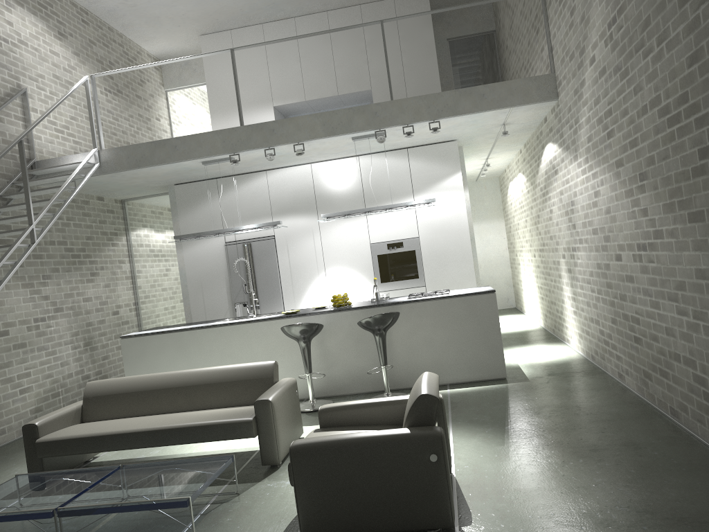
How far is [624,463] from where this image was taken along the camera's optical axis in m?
3.83

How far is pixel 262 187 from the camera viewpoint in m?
8.96

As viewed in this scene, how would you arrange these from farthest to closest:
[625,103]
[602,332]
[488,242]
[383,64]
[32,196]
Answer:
1. [488,242]
2. [383,64]
3. [32,196]
4. [602,332]
5. [625,103]

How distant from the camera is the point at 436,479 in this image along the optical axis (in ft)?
10.4

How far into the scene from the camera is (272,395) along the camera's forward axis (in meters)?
4.75

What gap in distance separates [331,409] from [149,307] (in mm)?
6674

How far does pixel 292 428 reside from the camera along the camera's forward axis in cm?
506

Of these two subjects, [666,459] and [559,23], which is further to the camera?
[559,23]

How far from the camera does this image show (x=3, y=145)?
24.1 ft

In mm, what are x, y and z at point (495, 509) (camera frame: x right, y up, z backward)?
(782, -1351, -3409)

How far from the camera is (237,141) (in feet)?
24.4

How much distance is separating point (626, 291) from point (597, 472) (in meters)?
2.06

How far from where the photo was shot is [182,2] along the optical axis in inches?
389

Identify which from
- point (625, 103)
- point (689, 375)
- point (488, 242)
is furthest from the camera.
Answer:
point (488, 242)

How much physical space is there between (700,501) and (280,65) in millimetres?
9755

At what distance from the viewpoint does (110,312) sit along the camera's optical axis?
919 cm

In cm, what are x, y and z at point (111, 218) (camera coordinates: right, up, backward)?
(-379, 74, -959)

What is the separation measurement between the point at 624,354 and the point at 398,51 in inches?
278

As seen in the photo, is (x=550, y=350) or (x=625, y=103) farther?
(x=550, y=350)

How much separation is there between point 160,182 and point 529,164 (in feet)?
18.3

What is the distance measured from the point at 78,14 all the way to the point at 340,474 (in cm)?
894

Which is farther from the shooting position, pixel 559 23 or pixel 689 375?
pixel 559 23

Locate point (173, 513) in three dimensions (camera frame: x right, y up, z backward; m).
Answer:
(-1.18, -1.61, -4.00)
